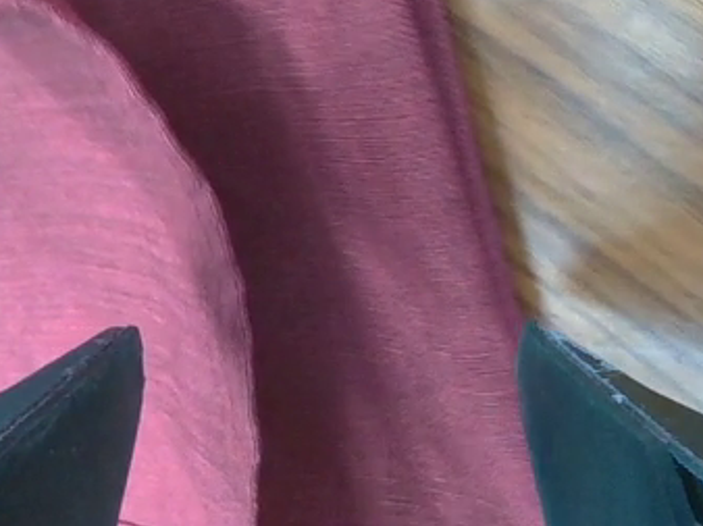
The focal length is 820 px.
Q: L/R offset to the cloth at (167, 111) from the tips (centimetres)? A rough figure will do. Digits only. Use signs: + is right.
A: -4
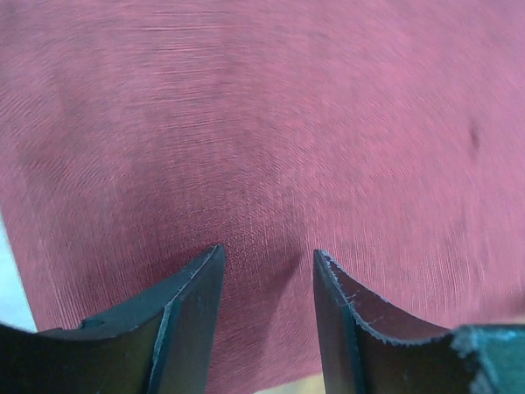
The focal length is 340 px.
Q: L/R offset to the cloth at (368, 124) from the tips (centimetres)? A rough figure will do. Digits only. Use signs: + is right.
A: 5
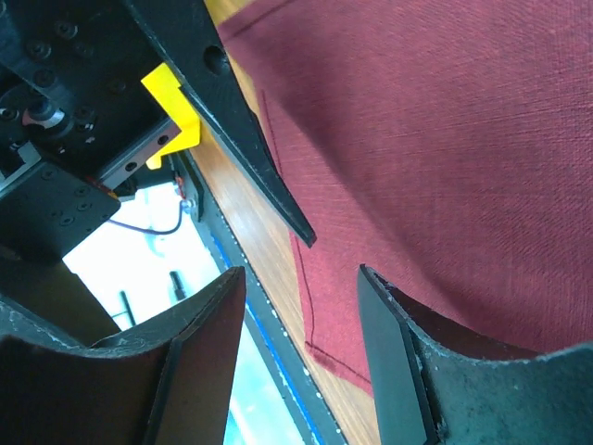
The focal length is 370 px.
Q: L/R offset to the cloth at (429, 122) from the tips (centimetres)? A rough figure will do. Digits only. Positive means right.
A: 5
